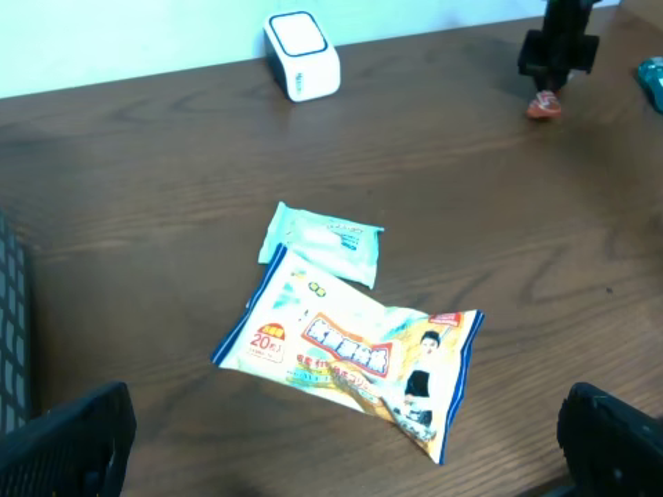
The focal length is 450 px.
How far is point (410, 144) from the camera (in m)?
0.64
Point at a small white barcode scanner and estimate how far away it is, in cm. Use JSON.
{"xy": [301, 54], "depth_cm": 64.9}
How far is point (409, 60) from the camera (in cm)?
78.5
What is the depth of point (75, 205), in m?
0.53
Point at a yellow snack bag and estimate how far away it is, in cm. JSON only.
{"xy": [372, 356], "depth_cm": 41.4}
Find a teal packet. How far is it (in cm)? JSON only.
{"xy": [334, 242], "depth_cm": 51.3}
